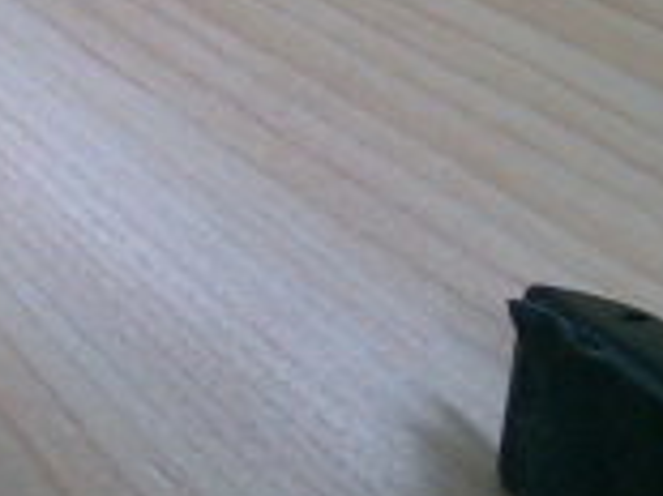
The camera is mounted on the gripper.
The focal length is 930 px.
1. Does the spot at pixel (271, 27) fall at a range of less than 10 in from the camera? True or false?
True.
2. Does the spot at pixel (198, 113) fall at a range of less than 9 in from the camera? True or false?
True.
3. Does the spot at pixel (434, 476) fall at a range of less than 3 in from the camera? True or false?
False.
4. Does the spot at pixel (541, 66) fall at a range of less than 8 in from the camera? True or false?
True.
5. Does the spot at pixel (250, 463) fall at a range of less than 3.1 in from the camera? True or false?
False.
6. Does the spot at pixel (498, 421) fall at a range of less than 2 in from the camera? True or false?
False.
